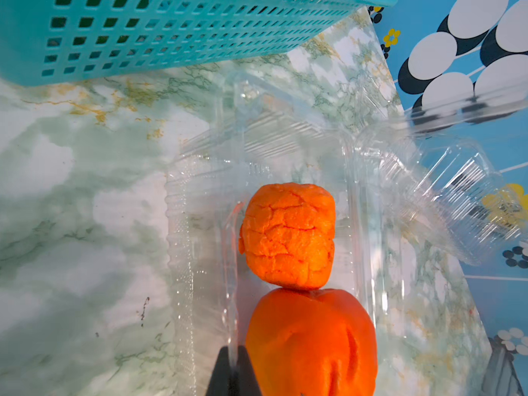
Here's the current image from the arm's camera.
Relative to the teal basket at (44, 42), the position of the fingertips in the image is lower.
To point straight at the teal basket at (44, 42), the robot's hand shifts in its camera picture up.
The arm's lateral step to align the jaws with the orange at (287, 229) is 3.4 centimetres to the right.
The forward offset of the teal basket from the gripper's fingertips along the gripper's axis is 6.7 centimetres.
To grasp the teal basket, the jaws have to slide left.
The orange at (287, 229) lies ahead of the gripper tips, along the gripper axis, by 6.4 centimetres.
